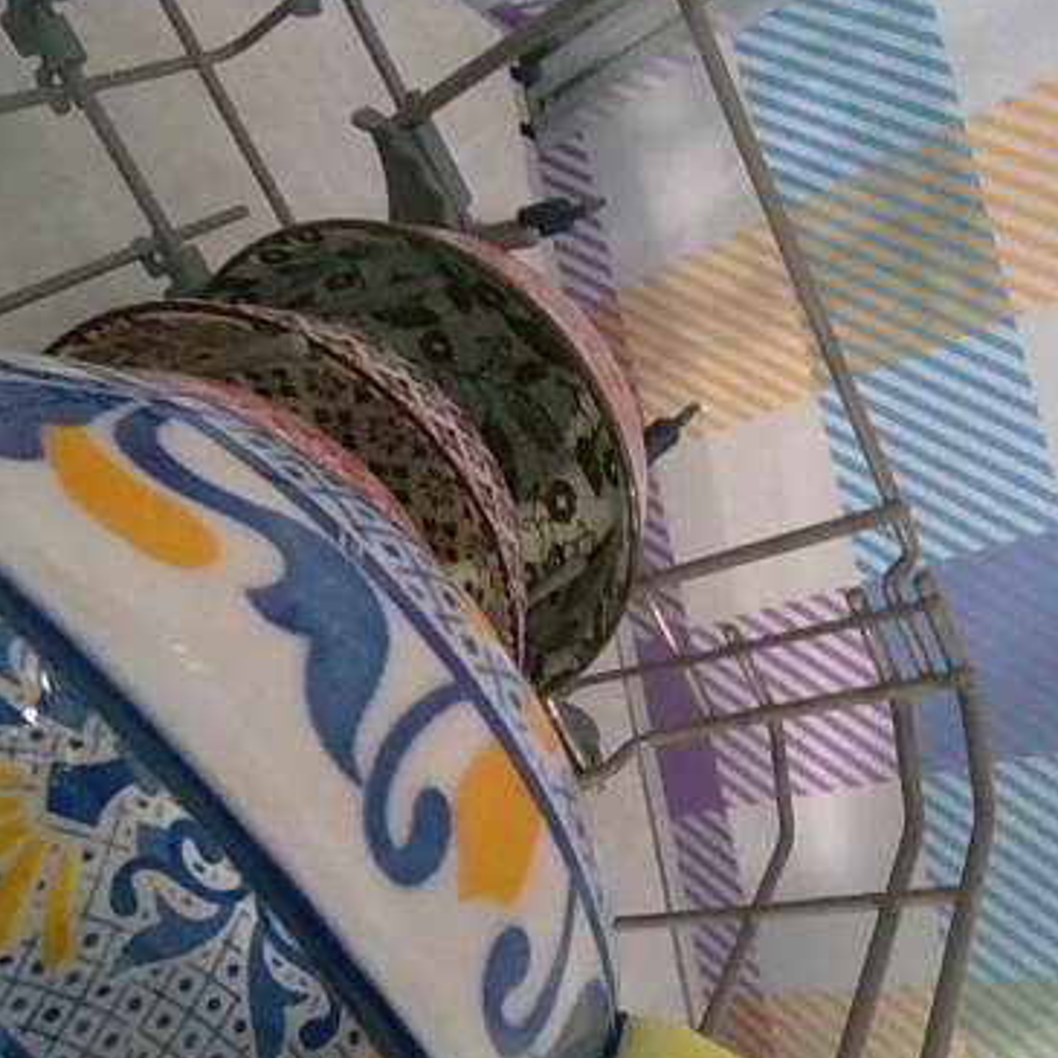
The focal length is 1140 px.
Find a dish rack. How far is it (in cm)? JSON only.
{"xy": [894, 615], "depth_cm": 31.5}
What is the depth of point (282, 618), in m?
0.07
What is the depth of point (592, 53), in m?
0.55
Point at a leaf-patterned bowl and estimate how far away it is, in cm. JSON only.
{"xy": [508, 346], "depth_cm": 22.3}
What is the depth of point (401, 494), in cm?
19.4
